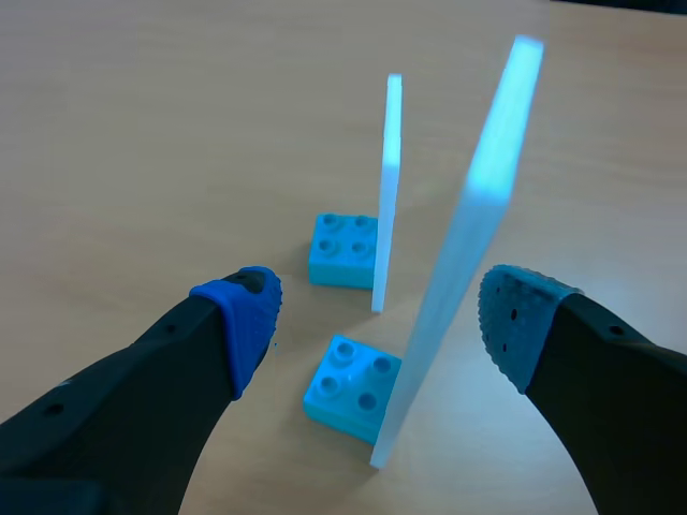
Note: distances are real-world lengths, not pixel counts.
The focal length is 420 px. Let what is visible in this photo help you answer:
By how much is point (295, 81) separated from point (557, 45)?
0.225m

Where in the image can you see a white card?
[462, 268]

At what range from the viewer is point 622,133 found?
0.943 ft

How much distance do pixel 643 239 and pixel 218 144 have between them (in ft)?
0.844

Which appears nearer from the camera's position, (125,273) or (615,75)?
(125,273)

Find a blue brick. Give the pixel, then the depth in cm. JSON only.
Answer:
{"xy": [349, 387], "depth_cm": 16.4}

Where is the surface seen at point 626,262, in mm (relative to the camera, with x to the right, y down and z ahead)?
(150, -2, 225)

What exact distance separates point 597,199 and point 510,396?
0.143 metres

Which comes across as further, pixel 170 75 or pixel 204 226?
pixel 170 75

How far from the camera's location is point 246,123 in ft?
0.915

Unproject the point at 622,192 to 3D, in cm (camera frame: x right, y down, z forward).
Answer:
(16.7, -4.5, 25.5)

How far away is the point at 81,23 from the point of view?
35.0 centimetres

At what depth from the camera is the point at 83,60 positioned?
31.7 centimetres

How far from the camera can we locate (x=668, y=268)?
223 millimetres

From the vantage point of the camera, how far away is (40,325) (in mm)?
191

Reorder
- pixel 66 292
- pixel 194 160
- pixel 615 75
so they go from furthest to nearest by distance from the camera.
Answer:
1. pixel 615 75
2. pixel 194 160
3. pixel 66 292

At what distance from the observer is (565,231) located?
9.27 inches

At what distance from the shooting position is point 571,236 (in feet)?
0.766

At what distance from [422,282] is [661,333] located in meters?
0.117
